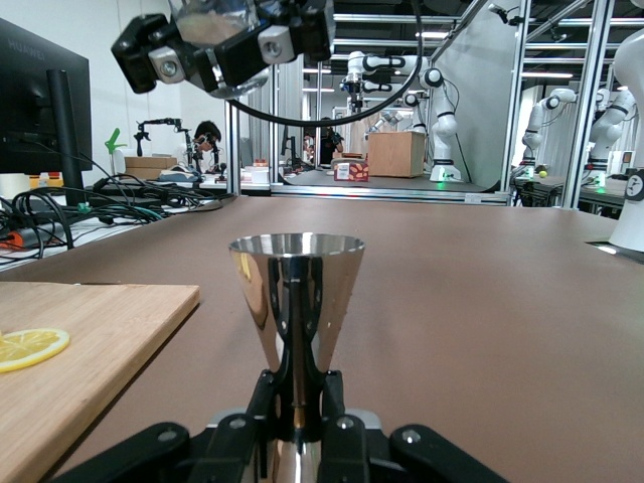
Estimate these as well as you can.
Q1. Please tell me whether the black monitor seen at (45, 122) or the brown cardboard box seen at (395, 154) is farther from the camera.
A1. The brown cardboard box

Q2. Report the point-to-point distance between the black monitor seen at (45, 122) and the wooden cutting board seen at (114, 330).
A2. 87.0 cm

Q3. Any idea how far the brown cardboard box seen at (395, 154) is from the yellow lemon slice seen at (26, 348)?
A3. 281.1 cm

